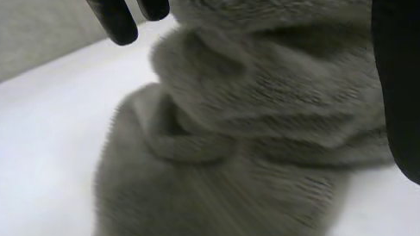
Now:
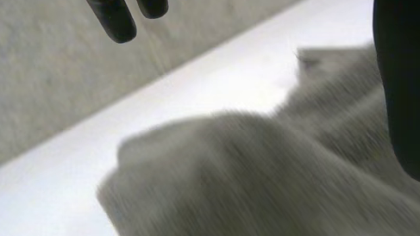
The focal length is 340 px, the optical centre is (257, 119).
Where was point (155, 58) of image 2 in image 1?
[81, 21]
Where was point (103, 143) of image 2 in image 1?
[1, 119]
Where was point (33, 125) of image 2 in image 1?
out of view
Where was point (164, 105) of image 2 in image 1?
[90, 75]
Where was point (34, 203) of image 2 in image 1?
out of view
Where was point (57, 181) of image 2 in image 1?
out of view
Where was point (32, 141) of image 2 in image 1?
out of view
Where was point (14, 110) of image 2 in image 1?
out of view
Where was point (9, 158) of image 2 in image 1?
out of view
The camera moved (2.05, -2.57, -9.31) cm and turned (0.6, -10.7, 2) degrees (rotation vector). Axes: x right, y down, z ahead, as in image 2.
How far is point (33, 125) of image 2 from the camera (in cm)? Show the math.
Match in image 1: out of view, so can't triangulate
Estimated depth ≈ 67.2 cm
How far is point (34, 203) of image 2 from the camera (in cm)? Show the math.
Match in image 1: out of view, so can't triangulate
Estimated depth ≈ 45.7 cm
